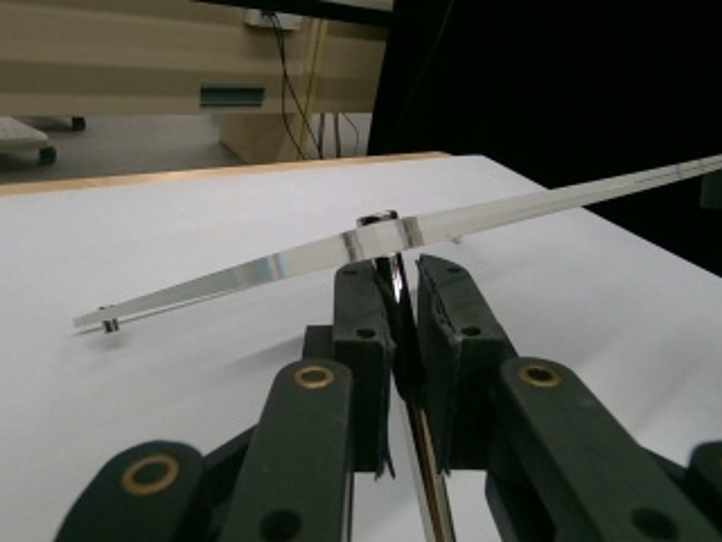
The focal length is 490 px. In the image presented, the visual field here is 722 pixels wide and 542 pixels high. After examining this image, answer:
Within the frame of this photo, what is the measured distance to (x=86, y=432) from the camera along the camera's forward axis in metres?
0.214

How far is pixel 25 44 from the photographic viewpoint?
1052mm

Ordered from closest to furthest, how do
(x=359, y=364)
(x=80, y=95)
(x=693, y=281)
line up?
1. (x=359, y=364)
2. (x=693, y=281)
3. (x=80, y=95)

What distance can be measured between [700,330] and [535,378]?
429 mm

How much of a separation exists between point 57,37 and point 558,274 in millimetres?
1196

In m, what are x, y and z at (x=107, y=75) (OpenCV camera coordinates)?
(-0.633, -0.487, 1.197)

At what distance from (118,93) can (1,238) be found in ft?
3.599

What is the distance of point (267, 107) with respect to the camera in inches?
59.43

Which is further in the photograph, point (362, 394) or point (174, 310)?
point (174, 310)

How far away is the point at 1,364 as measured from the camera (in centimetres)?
23.3

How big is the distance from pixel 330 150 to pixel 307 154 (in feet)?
0.511

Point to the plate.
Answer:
[544,204]

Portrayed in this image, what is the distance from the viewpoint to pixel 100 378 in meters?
0.240

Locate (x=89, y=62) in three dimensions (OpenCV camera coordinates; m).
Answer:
(-0.655, -0.503, 1.154)

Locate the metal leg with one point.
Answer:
[391,269]

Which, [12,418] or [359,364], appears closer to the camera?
[359,364]

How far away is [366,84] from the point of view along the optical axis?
5.301 ft

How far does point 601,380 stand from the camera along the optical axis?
1.070ft

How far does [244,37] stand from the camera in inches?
52.45
